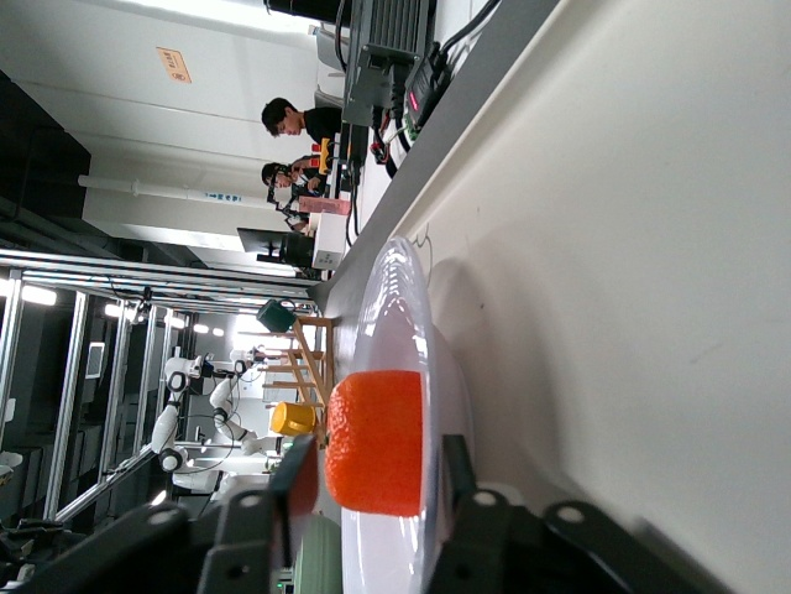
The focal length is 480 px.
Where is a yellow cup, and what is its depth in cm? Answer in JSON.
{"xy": [292, 420], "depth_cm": 96.4}
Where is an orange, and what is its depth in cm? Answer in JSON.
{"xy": [375, 417], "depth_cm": 19.9}
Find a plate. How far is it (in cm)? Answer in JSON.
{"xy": [388, 550], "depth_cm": 27.6}
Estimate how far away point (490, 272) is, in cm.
20.7
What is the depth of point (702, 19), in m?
0.106
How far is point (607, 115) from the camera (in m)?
0.136
